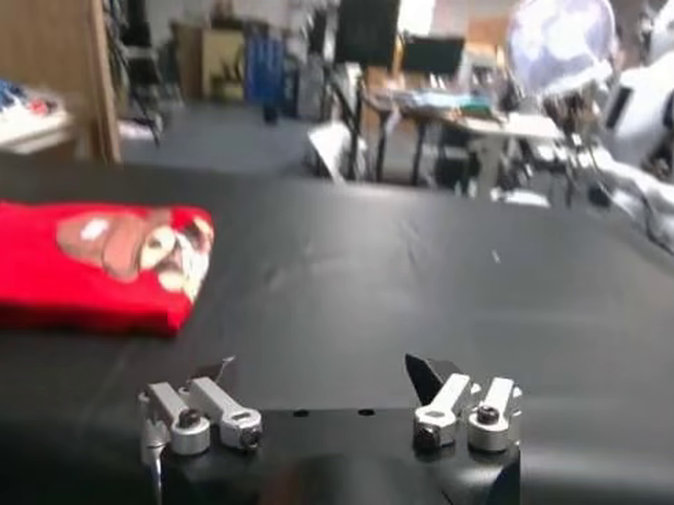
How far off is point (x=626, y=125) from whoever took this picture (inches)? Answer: 68.7in.
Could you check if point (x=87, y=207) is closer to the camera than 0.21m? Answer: No.
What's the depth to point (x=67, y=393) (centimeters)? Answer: 28.6cm.
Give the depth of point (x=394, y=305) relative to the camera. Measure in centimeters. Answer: 44.0cm.
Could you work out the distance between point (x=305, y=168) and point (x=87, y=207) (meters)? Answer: 3.692m.
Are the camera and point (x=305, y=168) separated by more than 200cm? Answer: Yes.
